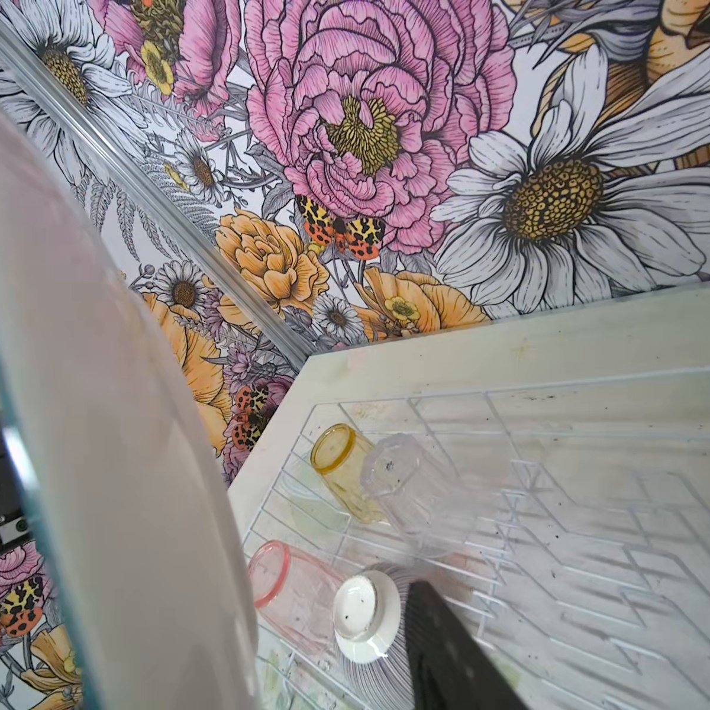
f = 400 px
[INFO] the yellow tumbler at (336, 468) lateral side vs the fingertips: Right
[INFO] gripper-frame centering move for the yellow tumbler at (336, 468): 0.04 meters right; 0.19 meters down
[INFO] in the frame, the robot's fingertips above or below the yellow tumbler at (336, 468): Below
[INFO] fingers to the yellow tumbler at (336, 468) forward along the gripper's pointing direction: 0.28 meters
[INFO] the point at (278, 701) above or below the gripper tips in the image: Below
